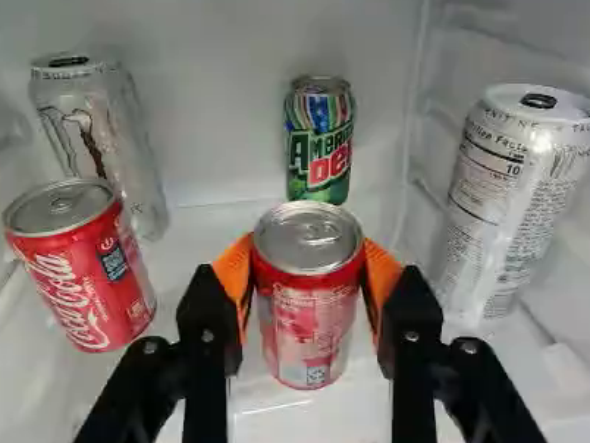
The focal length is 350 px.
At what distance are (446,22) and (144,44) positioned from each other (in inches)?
10.47

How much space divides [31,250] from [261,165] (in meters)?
0.225

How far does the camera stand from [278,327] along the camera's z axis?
0.171 metres

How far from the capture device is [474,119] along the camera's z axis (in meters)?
0.183

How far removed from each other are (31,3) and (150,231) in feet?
0.661

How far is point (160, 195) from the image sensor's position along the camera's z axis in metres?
0.319

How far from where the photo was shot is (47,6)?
268 mm

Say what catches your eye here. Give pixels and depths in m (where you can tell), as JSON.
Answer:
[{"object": "short cylindrical can", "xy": [308, 333], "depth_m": 0.169}, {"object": "red cola can", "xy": [77, 267], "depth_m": 0.196}, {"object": "tall pale can", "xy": [102, 141], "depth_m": 0.251}, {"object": "white shelf", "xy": [306, 433]}, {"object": "large white can", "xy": [511, 201], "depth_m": 0.181}]

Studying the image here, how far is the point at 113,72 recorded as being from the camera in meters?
0.241

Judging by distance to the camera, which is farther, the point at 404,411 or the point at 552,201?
the point at 552,201

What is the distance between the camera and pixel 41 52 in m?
0.285

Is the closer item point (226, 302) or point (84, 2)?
point (226, 302)

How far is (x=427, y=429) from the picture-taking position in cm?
9.9

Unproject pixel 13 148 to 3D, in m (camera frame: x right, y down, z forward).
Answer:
(-0.240, -0.063, 0.303)

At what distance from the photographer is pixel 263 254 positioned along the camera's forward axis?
162 millimetres

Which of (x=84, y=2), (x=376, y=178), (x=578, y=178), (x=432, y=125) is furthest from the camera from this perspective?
(x=376, y=178)

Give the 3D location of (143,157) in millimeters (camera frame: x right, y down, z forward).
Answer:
(-124, -52, 287)

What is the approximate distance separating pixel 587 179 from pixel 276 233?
179 mm
